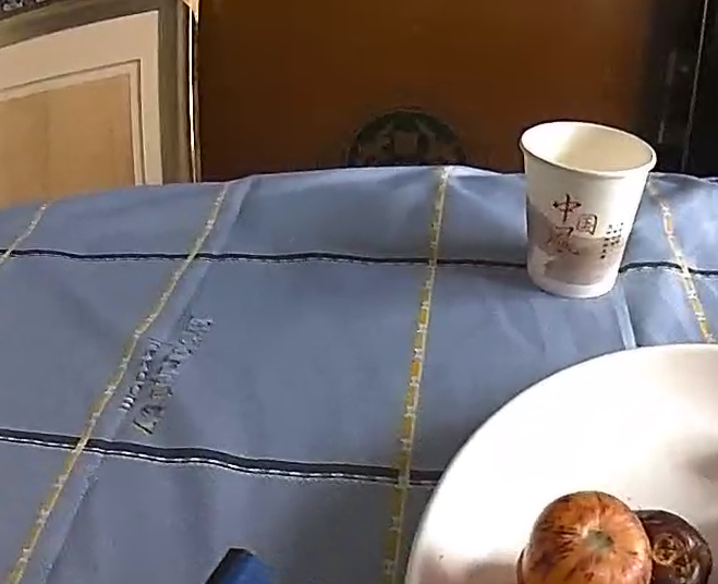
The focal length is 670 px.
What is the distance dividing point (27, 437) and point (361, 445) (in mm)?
175

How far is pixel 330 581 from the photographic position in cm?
23.4

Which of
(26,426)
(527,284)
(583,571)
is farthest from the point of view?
(527,284)

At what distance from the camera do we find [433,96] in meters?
1.163

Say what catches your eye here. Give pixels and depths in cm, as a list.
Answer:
- white printed paper cup [582, 206]: 33.3 cm
- blue checked tablecloth [69, 430]: 31.2 cm

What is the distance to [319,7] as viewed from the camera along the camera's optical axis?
110.9 cm

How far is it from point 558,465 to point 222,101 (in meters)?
1.103

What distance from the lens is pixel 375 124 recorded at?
1.200 metres

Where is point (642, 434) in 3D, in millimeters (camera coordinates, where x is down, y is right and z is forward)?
(58, 117, 257)

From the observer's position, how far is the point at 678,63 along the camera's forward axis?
1.057 metres

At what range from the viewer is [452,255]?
0.413 metres

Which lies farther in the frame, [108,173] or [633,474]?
[108,173]

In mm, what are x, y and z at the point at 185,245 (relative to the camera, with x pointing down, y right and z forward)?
(-33, -119, 448)

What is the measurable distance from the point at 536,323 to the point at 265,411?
0.498 ft

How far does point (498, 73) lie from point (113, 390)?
3.205ft

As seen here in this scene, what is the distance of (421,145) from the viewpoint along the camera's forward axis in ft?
3.972

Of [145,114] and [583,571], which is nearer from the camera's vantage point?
[583,571]

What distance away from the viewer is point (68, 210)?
0.508 m
